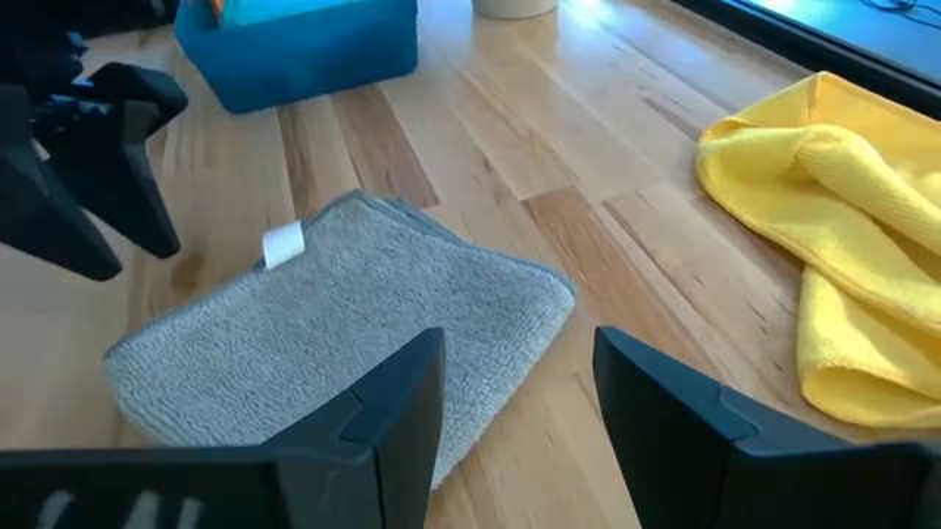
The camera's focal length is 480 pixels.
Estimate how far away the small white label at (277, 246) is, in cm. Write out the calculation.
Actual size: about 2.2 cm
Endpoints: (262, 253), (303, 237)
Size in the image = sqrt((303 - 262)^2 + (253 - 237)^2) = 44 px
Distance from the camera = focal length * actual size / size in the image = 480 * 2.2 / 44 = 24.0 cm
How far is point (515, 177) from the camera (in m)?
0.310
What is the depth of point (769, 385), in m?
0.202
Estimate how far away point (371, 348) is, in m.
0.216
